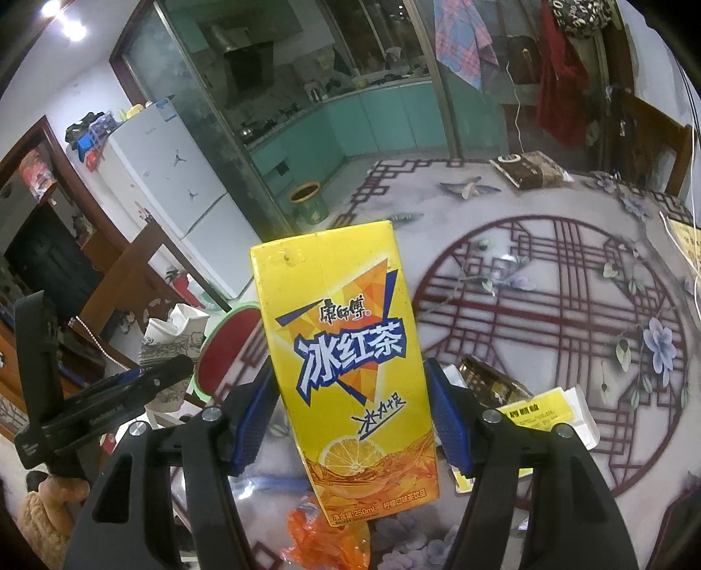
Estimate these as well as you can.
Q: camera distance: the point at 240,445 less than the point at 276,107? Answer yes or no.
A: yes
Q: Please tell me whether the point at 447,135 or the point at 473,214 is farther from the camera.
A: the point at 447,135
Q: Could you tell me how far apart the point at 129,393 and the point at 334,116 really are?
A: 114.3 inches
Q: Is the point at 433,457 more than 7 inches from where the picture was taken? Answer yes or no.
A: no
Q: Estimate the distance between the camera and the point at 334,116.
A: 91.3 inches
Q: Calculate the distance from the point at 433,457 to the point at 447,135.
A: 44.9 inches
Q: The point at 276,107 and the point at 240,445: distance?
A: 123.2 inches
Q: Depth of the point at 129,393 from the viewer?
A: 4.6 inches
